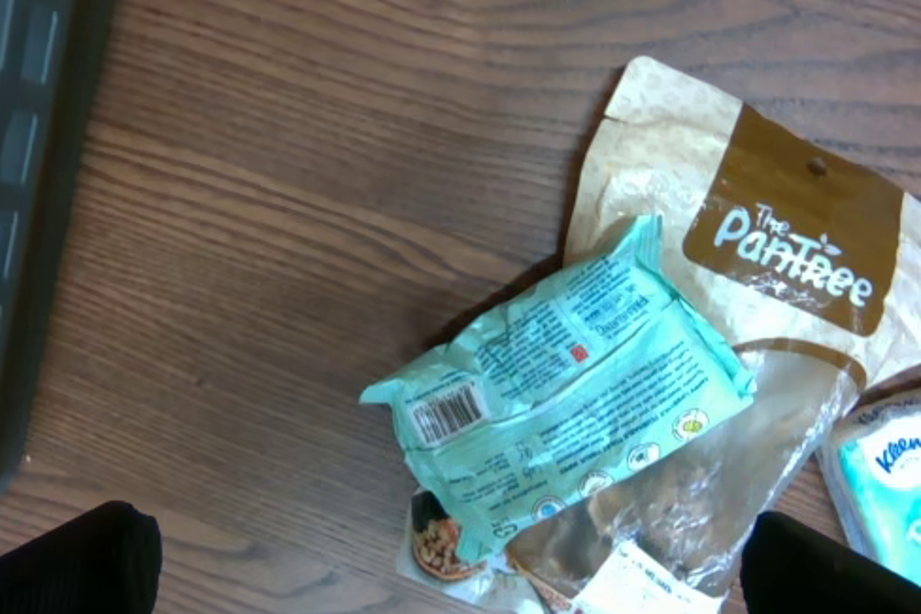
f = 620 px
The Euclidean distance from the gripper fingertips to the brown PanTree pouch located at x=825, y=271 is 17.7 centimeters.
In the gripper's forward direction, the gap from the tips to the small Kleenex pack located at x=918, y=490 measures 10.2 centimeters.
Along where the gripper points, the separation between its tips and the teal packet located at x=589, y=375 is 11.4 centimeters.
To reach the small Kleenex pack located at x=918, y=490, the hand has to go right.
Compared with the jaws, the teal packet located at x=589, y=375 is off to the right.
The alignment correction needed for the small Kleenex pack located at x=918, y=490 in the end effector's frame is 17.4 centimeters to the right and 8.0 centimeters down.
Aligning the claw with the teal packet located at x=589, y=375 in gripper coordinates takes 5.1 centimeters to the right and 3.8 centimeters down.
